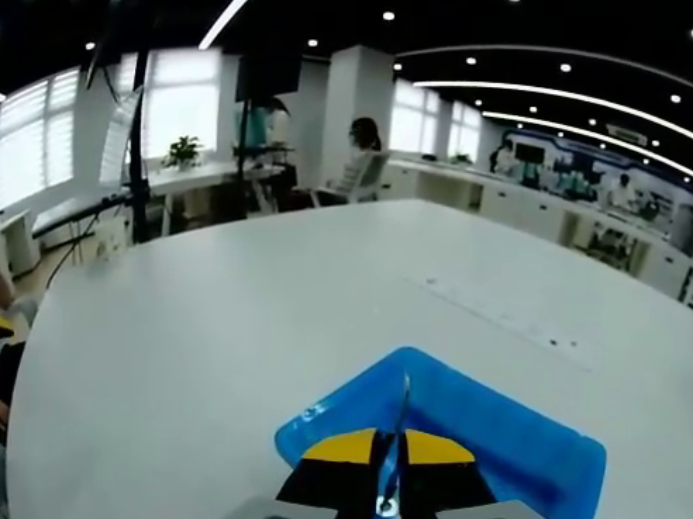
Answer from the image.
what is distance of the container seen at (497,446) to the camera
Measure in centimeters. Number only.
15.5

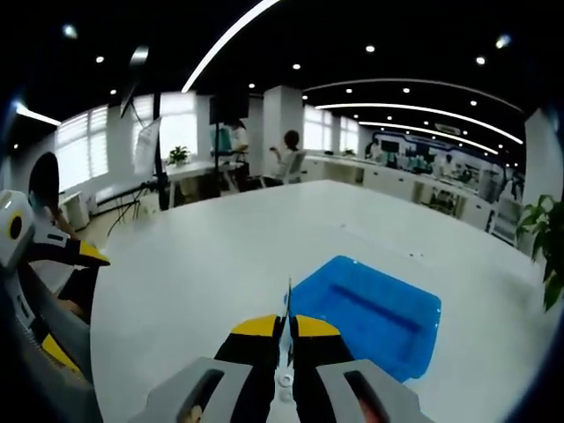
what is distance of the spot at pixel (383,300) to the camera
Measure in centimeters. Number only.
21.6

